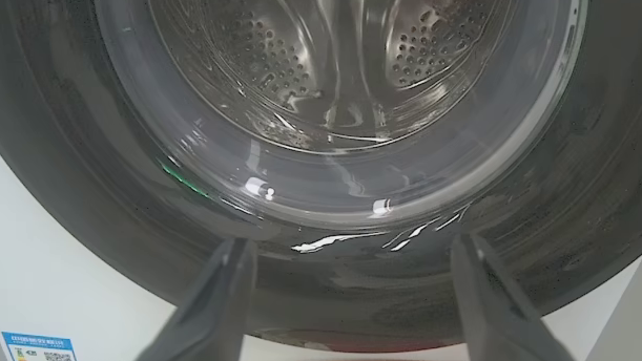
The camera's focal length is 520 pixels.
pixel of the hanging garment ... not in this picture
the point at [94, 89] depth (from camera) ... 357 mm
